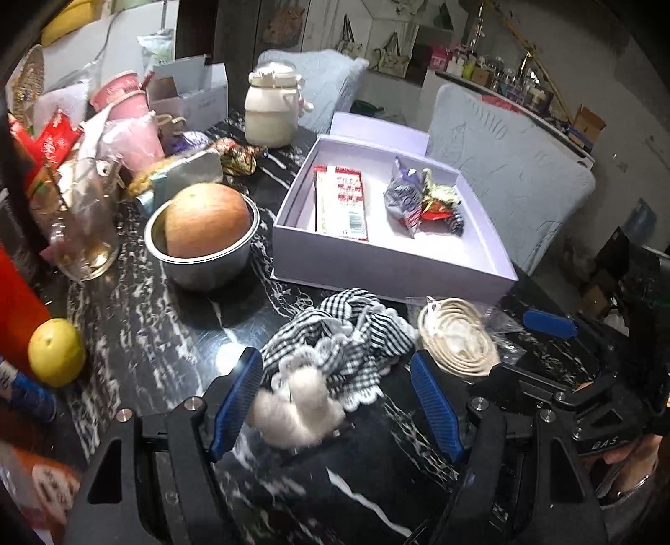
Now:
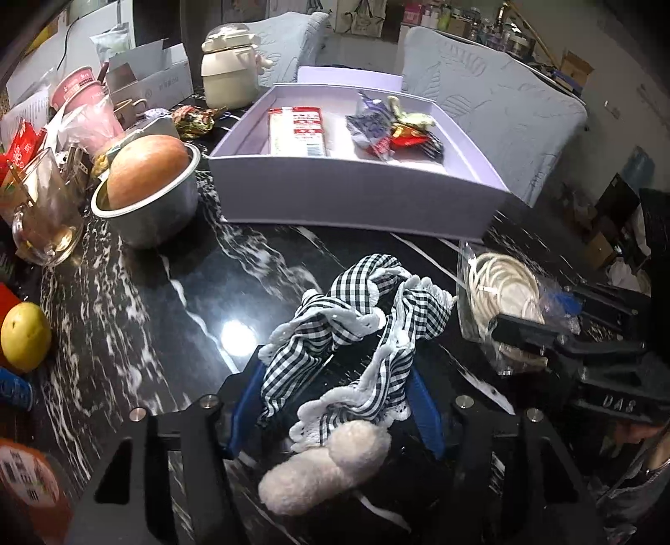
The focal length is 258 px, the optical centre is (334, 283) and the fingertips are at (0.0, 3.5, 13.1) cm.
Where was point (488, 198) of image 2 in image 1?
[499, 284]
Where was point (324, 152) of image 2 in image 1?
[364, 222]
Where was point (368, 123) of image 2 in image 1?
[404, 197]
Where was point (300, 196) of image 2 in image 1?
[347, 271]
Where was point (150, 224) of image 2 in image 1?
[208, 273]
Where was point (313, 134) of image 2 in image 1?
[355, 201]
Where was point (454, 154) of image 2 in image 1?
[473, 232]
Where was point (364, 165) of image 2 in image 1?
[402, 254]
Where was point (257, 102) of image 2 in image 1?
[304, 157]
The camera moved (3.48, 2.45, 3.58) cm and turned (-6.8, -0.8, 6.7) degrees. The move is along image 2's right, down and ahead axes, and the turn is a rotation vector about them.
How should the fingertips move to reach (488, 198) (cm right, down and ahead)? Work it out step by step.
Same point in image 1: (499, 284)
Lens distortion: too large to triangulate
Depth ~ 16.0 cm
Right of the camera ~ 11.6 cm
Down from the camera ~ -6.4 cm
Offset = (right, down, depth) - fingertips = (11.6, -6.4, 16.0) - (0.0, 3.5, 13.1) = (11.6, -9.9, 2.9) cm
Between the fingers? no
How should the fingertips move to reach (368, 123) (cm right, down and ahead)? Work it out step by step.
Same point in image 1: (404, 197)
Lens distortion: large, but it has little effect on this depth
With the camera's turn undone = (404, 197) rotated by (6.8, 0.8, -6.7) degrees = (399, 153)
Shift in x = 399 - 368 = 31 px
Pixels from centre = 399 - 334 = 65 px
Depth = (focal length * move right - pixels from centre * move ahead) / shift = (258 * 3.48 - 65 * 3.58) / 31 = (897.84 - 232.7) / 31 = 665.14 / 31 = 21.5 cm
Right of the camera ~ 3.3 cm
Down from the camera ~ -15.6 cm
Offset = (right, down, depth) - fingertips = (3.3, -15.6, 21.5) - (0.0, 3.5, 13.1) = (3.3, -19.1, 8.4) cm
Between the fingers? no
